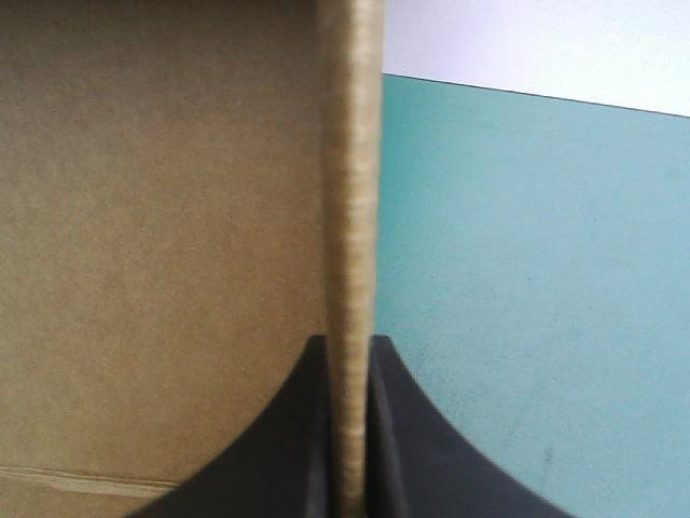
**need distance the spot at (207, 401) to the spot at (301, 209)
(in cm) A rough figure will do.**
8 centimeters.

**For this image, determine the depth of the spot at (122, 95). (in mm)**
183 millimeters.

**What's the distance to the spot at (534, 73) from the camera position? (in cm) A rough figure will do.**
58 centimeters.

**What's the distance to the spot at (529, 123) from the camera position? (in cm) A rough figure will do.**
56 centimeters.

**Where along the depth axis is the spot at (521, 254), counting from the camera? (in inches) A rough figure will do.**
19 inches.

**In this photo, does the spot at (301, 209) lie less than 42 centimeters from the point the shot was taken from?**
Yes.

